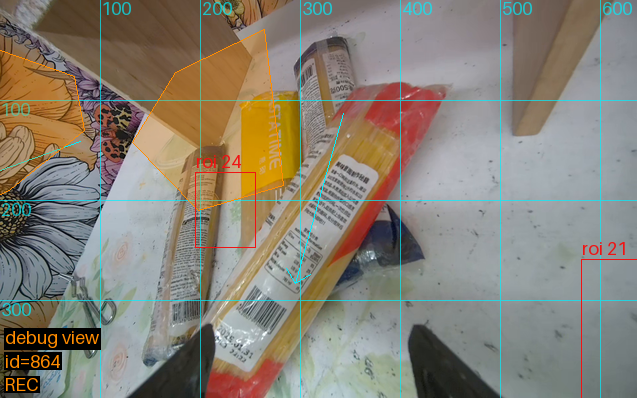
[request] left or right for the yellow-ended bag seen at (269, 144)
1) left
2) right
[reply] 1) left
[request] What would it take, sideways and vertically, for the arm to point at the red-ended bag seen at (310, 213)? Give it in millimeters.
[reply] 0 mm to the right and 17 mm up
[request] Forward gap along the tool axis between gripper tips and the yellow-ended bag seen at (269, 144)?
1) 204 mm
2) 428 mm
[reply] 1) 204 mm
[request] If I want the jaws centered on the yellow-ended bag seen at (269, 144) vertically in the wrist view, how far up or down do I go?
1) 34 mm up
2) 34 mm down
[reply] 1) 34 mm up
